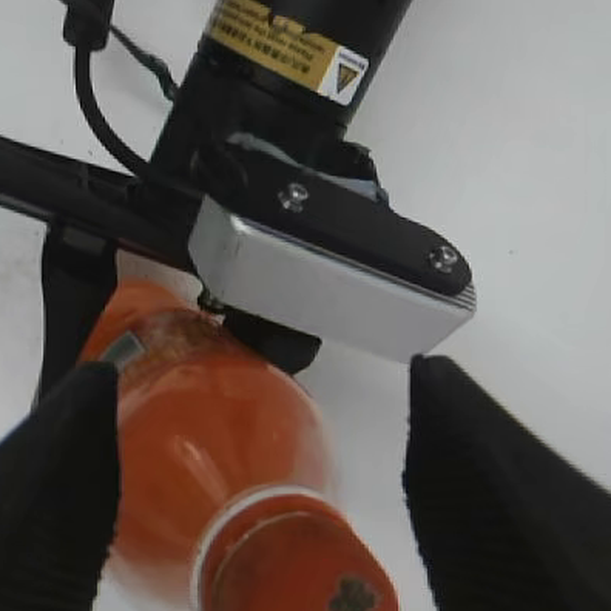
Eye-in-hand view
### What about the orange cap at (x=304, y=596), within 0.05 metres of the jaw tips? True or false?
true

